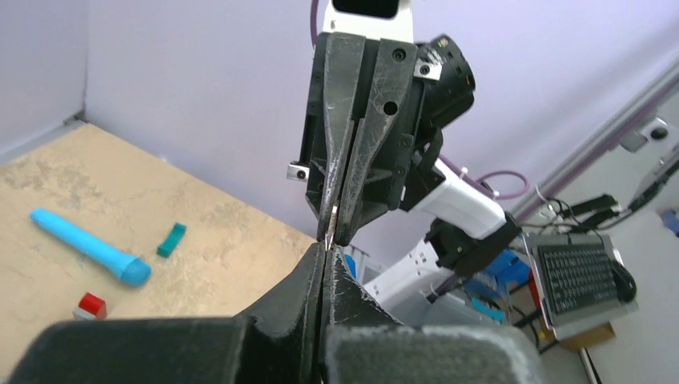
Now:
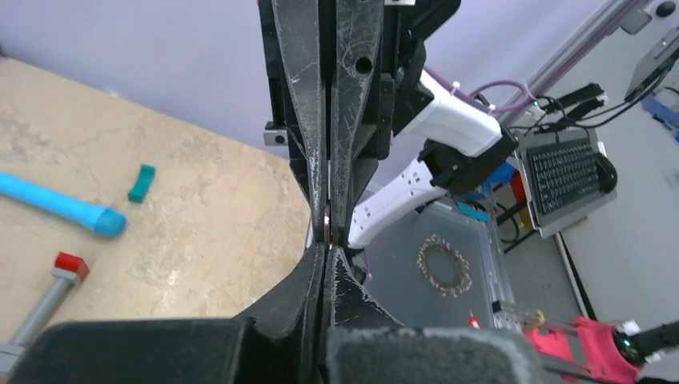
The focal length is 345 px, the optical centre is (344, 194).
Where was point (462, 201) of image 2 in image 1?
[476, 296]
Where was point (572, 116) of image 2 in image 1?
[587, 223]
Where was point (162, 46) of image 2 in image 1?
[215, 125]
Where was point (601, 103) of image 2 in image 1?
[616, 214]
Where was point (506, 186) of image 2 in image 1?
[524, 290]
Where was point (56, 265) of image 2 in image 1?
[80, 304]
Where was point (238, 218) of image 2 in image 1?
[253, 285]
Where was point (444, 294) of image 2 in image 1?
out of view
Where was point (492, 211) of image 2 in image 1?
[506, 311]
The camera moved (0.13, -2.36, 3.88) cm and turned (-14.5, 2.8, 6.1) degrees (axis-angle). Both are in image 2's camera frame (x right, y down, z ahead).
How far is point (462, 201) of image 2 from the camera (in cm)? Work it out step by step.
Same point in image 1: (476, 296)
Lens distortion: small
With the camera's turn undone = (476, 296) rotated by (14.5, -2.8, -6.1) degrees = (458, 192)
Disparity in y = 192 − 201 = -9 px, too small to triangulate
Depth by eye ≈ 108.7 cm
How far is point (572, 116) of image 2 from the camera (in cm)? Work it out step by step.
Same point in image 1: (587, 223)
Lens distortion: small
With the camera's turn undone = (587, 223) rotated by (14.5, -2.8, -6.1) degrees = (564, 111)
Disparity in x = 564 − 572 = -8 px, too small to triangulate
Depth by eye ≈ 128.8 cm
